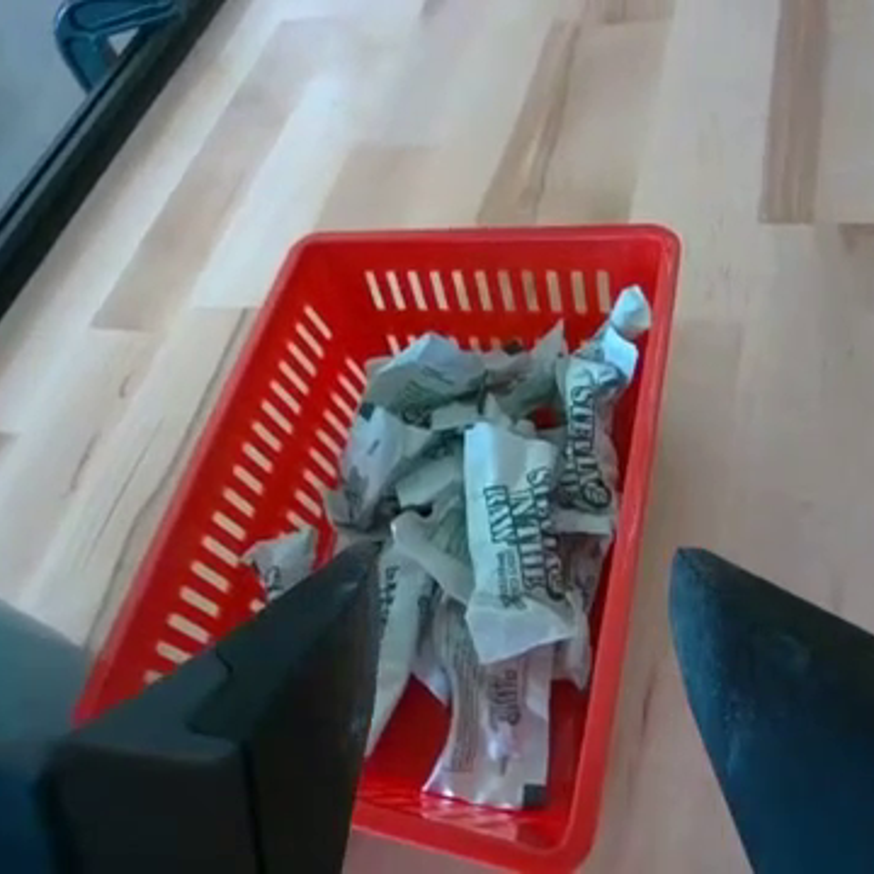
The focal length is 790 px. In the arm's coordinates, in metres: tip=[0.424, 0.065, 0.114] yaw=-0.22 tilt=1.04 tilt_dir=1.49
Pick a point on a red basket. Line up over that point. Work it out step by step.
Red basket: pixel (632, 256)
Where the gripper would land: (598, 786)
Error right in the picture ≈ 0.028 m
Error up in the picture ≈ 0.113 m
Picture right, in the arm's axes = (cos(yaw), sin(yaw)) = (cos(-0.22), sin(-0.22)) = (0.976, -0.218)
Picture up, in the arm's axes = (-sin(yaw), cos(yaw)) = (0.218, 0.976)
Move = error right × picture right + error up × picture up = 0.028 × (0.976, -0.218) + 0.113 × (0.218, 0.976) = (0.052, 0.104) m
Goal = tip + move = (0.424, 0.065) + (0.052, 0.104) = (0.476, 0.169) m
Length of the move = √(0.052² + 0.104²) = 0.116 m
Lined up to begin with (within 0.02 m)? 0.116 ≥ 0.02, so no
